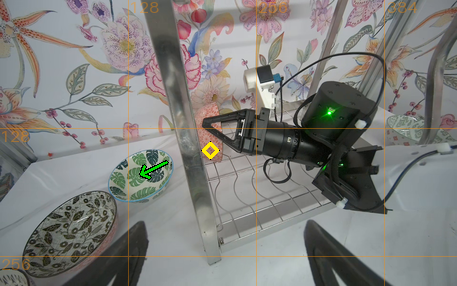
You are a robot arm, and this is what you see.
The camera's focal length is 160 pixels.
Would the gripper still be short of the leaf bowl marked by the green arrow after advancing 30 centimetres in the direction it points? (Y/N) N
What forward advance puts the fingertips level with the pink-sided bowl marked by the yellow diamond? Approx. 18.9 centimetres.
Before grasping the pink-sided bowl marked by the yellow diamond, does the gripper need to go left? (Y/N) Y
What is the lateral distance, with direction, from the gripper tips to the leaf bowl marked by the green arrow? Should be 19.5 centimetres to the left.
